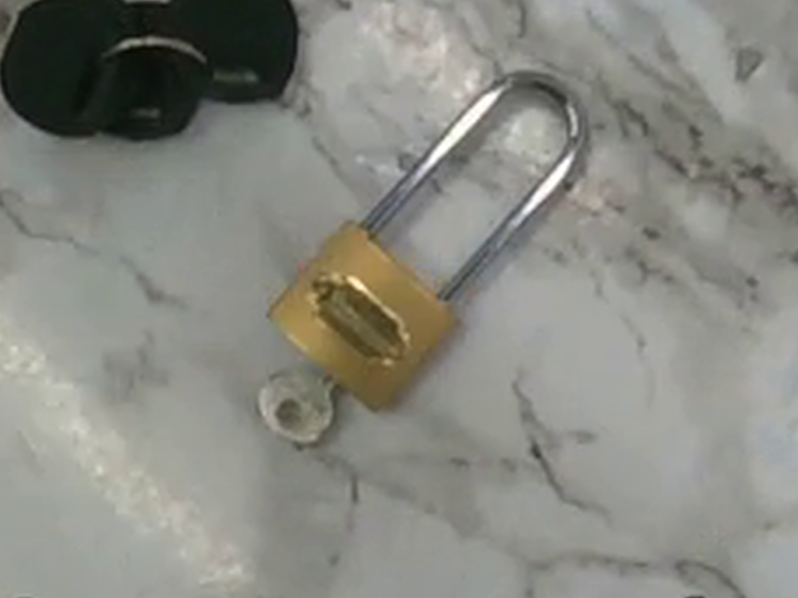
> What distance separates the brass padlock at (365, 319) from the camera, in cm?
Looks like 27.6 cm.
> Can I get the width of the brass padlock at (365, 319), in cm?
I'd put it at 2.5 cm.
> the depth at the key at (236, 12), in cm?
That's 27.6 cm.
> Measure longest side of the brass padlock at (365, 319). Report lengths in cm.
7.5 cm.
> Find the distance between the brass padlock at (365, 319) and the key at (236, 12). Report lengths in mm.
Estimated: 67 mm.
